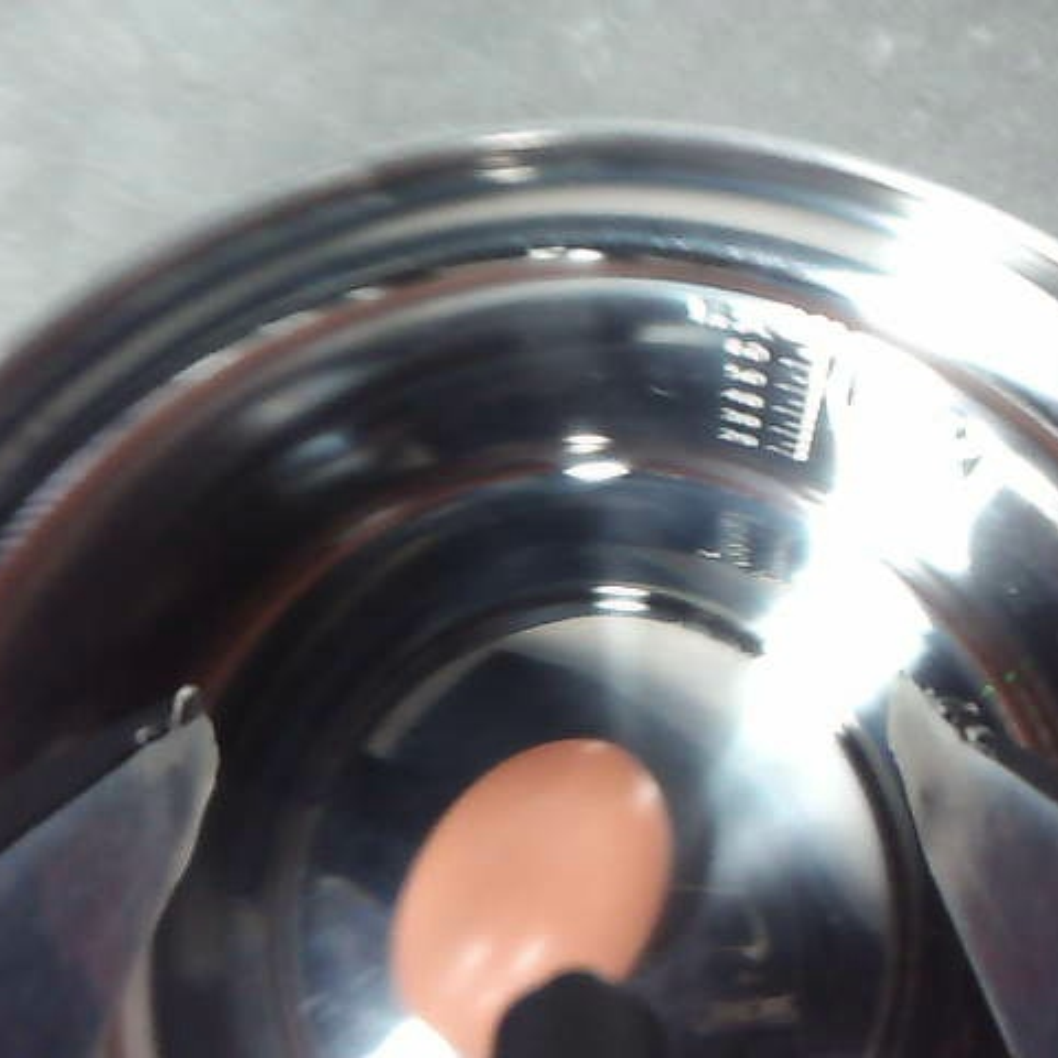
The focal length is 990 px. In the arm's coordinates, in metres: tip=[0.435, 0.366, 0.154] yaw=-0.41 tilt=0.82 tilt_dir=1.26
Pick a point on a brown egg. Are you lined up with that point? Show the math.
Brown egg: at (541, 871)
Where the gripper would land, going straight down: (586, 784)
Error right in the image ≈ -0.007 m
Error up in the image ≈ -0.014 m
Image right, in the arm's axes = (cos(yaw), sin(yaw)) = (cos(-0.41), sin(-0.41)) = (0.917, -0.399)
Image up, in the arm's axes = (-sin(yaw), cos(yaw)) = (0.399, 0.917)
Move = error right × image right + error up × image up = -0.007 × (0.917, -0.399) + (-0.014) × (0.399, 0.917) = (-0.012, -0.010) m
New position = tip + move = (0.435, 0.366) + (-0.012, -0.010) = (0.423, 0.356) m
Length of the move = √((-0.012)² + (-0.010)²) = 0.016 m
Lined up (within 0.02 m)? 0.016 < 0.02, so yes
